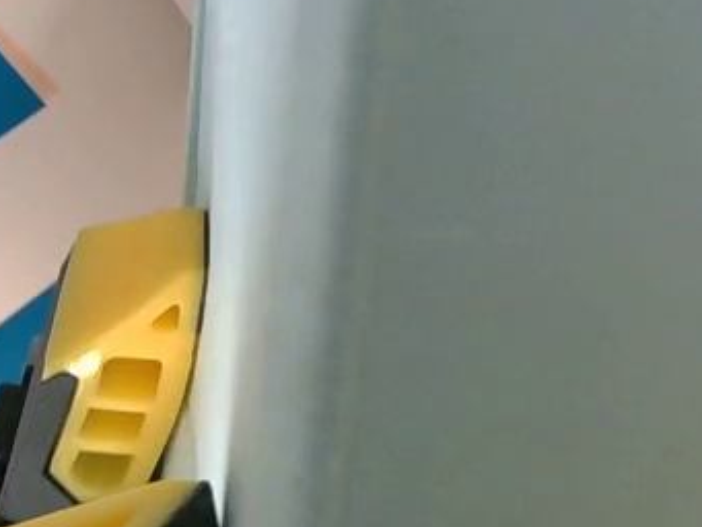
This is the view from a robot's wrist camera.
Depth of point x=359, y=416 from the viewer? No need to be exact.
6 centimeters
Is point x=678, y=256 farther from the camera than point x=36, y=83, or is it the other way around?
point x=36, y=83
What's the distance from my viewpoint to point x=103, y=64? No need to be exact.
68 centimeters
